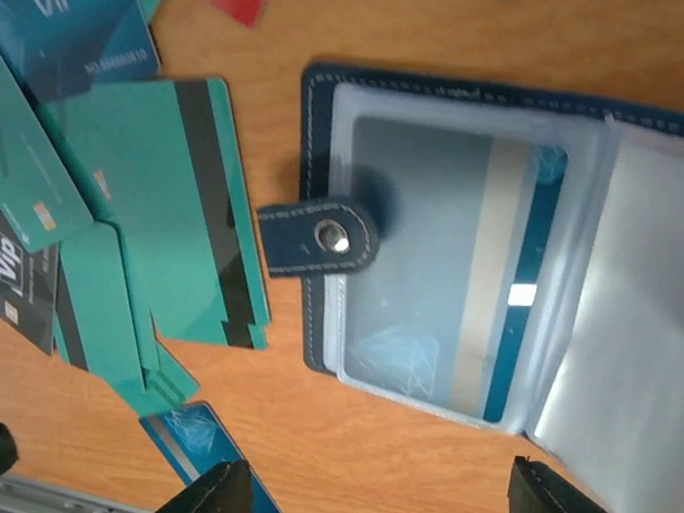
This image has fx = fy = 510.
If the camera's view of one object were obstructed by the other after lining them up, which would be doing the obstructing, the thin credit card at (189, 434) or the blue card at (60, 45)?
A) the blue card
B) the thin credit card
A

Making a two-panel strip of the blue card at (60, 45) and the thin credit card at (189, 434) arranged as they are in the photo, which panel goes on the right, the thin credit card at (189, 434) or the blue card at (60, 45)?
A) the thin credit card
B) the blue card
A

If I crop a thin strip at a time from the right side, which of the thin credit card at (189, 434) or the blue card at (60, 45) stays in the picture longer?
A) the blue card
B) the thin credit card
A

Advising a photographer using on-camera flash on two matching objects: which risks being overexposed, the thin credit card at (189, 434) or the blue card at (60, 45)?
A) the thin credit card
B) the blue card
B

